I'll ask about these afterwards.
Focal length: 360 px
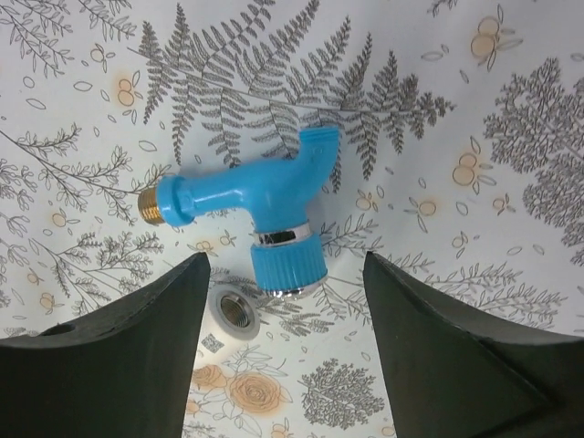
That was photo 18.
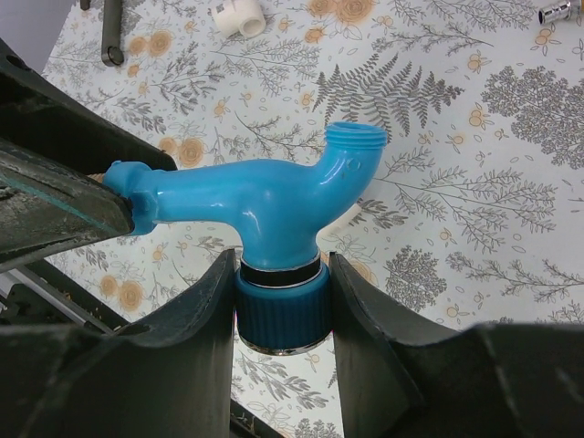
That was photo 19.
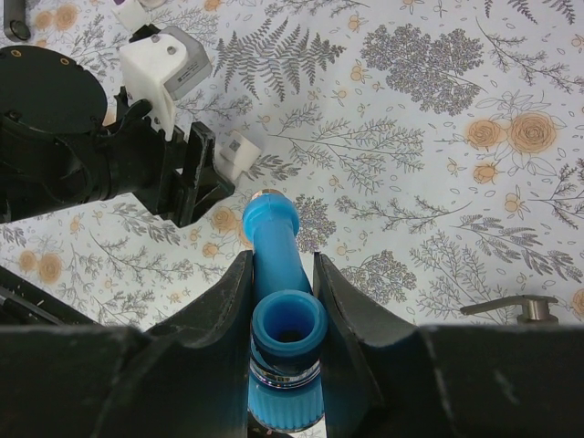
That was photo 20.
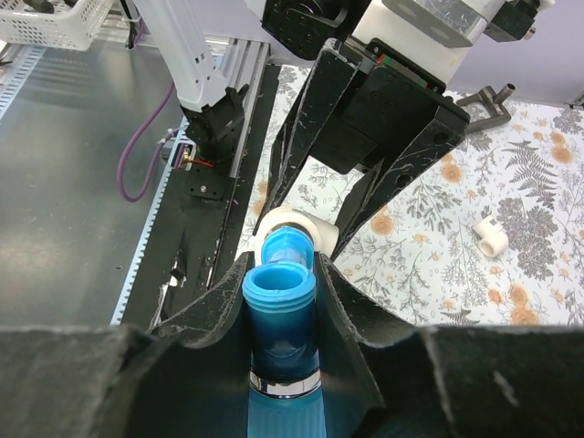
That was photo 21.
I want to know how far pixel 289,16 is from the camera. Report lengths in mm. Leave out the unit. 276
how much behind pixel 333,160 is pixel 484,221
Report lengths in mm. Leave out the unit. 321
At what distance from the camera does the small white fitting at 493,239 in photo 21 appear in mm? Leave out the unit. 575
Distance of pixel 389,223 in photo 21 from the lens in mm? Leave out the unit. 616
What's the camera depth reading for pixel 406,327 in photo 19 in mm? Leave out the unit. 75
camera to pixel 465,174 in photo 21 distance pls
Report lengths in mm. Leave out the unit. 668
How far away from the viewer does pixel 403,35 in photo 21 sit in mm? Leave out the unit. 185
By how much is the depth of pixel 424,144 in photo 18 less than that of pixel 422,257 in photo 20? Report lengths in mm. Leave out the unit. 167
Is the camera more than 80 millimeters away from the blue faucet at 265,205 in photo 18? Yes.
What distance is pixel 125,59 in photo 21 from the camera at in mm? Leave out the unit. 760
